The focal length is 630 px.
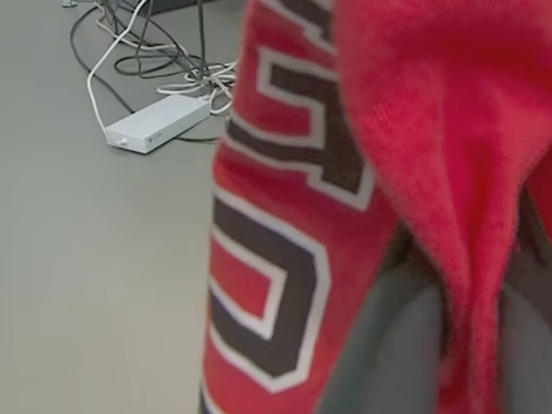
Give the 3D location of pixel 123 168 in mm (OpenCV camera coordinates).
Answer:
(-264, -74, 1257)

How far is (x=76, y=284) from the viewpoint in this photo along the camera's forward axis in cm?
99.9

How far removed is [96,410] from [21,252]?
1.164ft

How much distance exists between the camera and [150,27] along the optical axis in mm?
1870

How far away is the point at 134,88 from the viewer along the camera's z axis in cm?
154.3

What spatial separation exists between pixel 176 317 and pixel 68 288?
0.576 feet

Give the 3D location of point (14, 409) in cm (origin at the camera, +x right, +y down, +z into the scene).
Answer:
(-27.9, 22.2, 83.2)

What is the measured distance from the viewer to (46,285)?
3.310ft

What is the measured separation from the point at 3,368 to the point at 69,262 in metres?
0.20

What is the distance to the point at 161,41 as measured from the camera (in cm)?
176.9

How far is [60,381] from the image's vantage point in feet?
2.81

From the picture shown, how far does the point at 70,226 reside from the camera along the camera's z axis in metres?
1.12

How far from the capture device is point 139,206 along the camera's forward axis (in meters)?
1.14

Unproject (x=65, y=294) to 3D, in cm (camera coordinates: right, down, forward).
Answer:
(-27.3, 11.4, 98.4)

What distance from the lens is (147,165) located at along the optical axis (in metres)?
1.26

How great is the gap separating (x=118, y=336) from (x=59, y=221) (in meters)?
0.30
